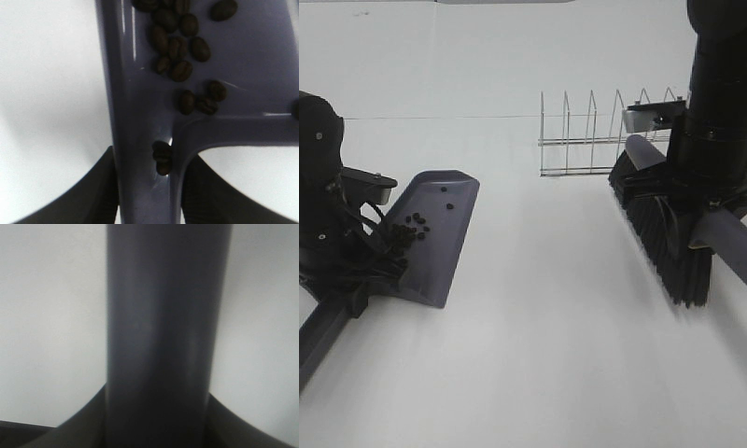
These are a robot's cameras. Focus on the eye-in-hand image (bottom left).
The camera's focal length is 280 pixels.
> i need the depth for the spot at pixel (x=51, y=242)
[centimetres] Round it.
I'd estimate 16 centimetres.
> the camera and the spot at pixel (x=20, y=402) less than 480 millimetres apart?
Yes.
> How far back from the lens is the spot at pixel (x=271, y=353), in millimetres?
I'd say 218 millimetres.
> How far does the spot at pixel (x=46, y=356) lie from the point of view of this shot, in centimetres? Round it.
Close to 20 centimetres.
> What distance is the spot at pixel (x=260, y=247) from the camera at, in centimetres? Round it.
That's 17 centimetres.
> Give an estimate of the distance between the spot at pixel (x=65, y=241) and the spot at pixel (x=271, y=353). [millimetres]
My estimate is 164 millimetres.
